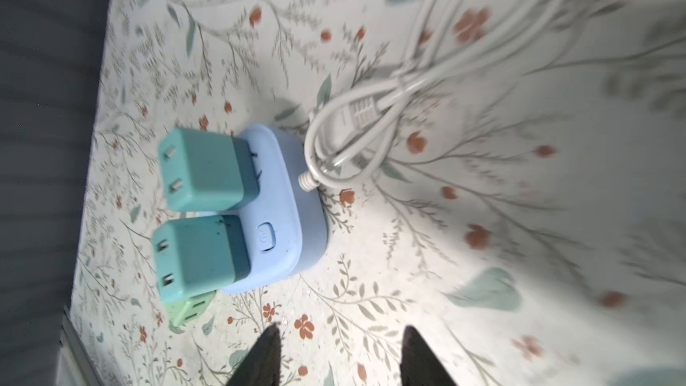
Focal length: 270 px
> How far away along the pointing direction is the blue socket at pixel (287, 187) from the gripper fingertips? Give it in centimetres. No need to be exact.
8 cm
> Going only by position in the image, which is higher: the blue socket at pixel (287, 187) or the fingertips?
The blue socket at pixel (287, 187)
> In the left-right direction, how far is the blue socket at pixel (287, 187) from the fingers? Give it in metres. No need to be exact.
Left: 0.03 m
